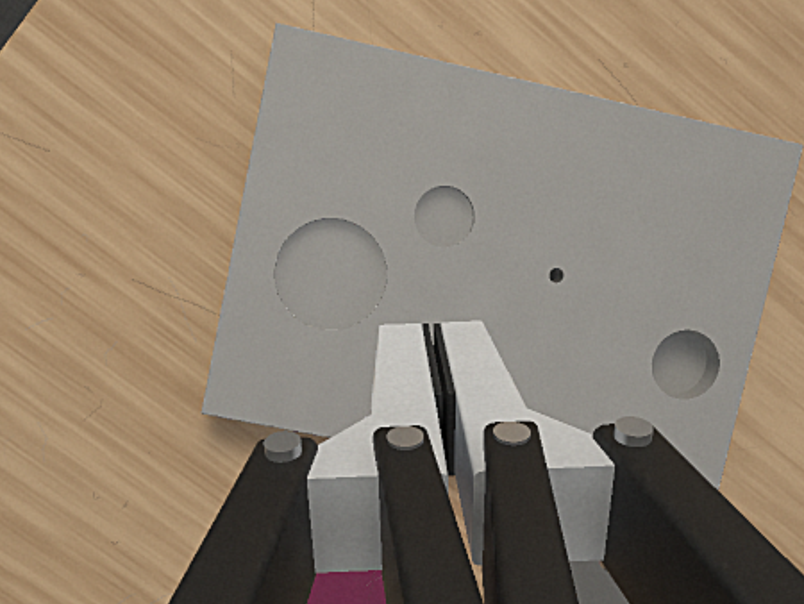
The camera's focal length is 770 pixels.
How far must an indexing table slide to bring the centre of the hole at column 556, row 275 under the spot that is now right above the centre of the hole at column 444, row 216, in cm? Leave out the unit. 5.2
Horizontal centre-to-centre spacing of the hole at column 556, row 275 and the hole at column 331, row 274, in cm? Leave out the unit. 9.1
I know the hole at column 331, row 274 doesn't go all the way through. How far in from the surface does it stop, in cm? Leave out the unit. 0.3
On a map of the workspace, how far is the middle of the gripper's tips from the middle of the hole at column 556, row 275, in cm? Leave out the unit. 7.4
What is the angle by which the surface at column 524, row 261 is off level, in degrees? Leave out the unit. 0
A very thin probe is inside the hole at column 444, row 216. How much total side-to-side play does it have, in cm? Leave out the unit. 2.4
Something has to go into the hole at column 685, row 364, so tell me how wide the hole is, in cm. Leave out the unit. 2.9
